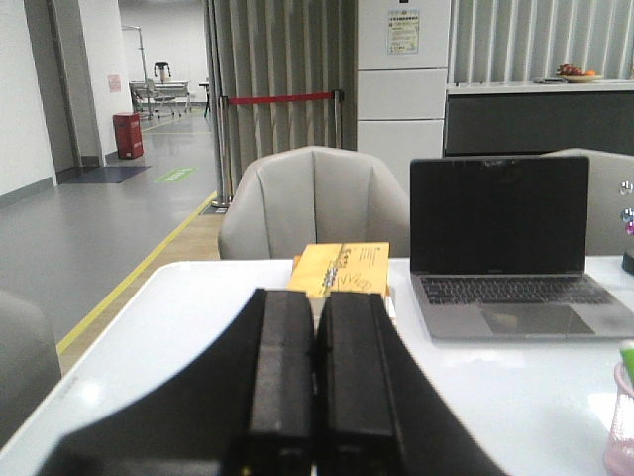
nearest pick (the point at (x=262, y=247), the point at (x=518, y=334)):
the point at (x=518, y=334)
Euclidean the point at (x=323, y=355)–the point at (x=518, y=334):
65 cm
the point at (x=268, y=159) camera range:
124 cm
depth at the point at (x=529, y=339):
67 cm
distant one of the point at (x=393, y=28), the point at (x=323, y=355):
the point at (x=393, y=28)
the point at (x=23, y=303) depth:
78 cm
